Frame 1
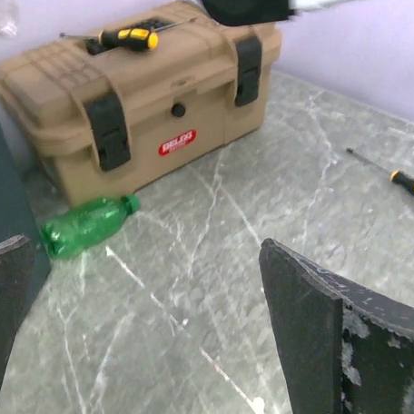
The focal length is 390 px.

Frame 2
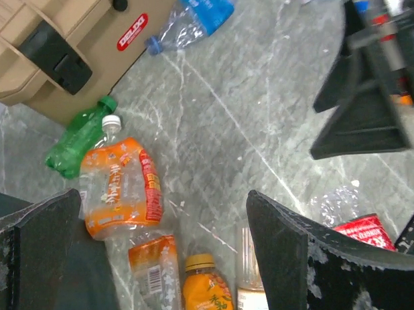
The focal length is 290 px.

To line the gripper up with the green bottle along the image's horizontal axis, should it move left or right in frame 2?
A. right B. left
B
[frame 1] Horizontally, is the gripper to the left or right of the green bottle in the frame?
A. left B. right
B
